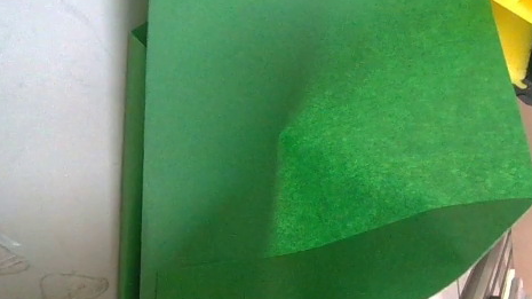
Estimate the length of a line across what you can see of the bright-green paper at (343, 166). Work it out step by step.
True size ≈ 8.3 cm
Endpoints: (125, 166), (531, 166)
Apparent size = 531 − 125 = 406 px
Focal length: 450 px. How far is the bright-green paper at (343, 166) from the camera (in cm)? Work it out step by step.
Distance = focal length × true size ÷ apparent size = 450 × 8.3 ÷ 406 = 9.2 cm
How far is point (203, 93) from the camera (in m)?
0.090
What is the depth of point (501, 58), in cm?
10.6
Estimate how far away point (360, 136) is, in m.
0.101
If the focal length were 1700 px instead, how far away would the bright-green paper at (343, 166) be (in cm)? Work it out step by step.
Distance = focal length × true size ÷ apparent size = 1700 × 8.3 ÷ 406 = 34.8 cm
